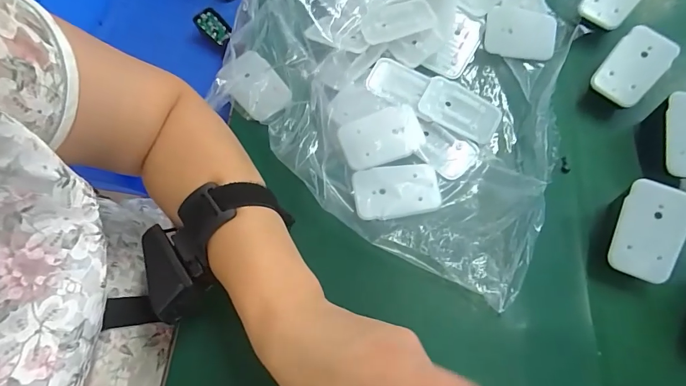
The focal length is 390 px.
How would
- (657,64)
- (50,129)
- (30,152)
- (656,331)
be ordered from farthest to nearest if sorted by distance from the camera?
(657,64) → (656,331) → (50,129) → (30,152)

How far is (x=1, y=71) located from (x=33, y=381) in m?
0.153

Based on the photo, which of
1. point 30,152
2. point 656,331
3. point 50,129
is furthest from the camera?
point 656,331

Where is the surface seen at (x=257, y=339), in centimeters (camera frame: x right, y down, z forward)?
(-4.7, 8.0, 21.3)

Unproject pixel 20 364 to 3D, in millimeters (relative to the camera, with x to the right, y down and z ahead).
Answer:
(-162, 86, 196)

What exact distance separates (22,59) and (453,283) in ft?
0.942

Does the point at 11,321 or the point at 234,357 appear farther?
the point at 234,357

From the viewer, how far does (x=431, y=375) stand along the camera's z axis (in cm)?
17.9

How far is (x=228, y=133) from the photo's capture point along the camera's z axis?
30.2cm

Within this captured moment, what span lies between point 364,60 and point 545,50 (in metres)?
0.167

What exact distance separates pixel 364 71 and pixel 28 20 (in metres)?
0.234

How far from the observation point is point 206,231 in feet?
0.815

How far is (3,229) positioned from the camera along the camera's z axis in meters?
0.186

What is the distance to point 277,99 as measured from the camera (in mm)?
349

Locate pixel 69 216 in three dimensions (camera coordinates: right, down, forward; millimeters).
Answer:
(-148, 13, 210)

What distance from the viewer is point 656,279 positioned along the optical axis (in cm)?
27.3

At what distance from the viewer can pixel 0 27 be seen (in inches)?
7.09

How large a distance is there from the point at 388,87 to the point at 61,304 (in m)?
0.277

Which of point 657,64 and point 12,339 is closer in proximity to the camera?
point 12,339

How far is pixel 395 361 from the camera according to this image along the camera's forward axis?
18.3 centimetres

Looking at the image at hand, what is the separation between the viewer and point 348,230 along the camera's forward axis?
298mm

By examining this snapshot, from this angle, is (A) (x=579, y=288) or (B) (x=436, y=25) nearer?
(A) (x=579, y=288)

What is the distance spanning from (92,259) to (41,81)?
0.322ft
